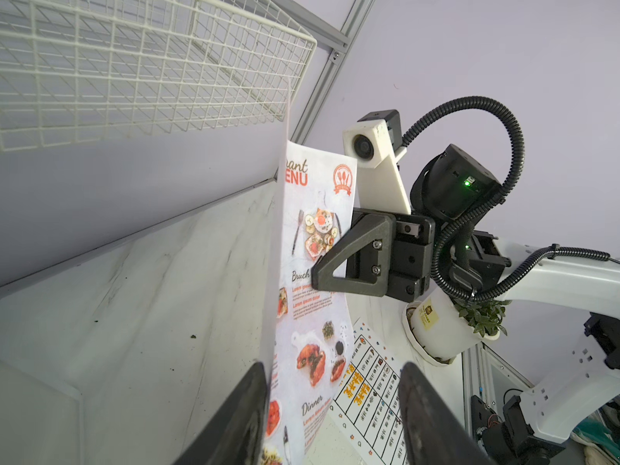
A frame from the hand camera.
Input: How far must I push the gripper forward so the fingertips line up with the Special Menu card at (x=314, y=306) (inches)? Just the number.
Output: 3.2
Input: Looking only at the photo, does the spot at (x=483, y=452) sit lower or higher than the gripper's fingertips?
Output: lower
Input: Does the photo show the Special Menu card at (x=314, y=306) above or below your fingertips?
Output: above
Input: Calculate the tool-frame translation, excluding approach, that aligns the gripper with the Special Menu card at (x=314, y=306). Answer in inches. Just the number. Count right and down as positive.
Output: [-0.7, 1.7]
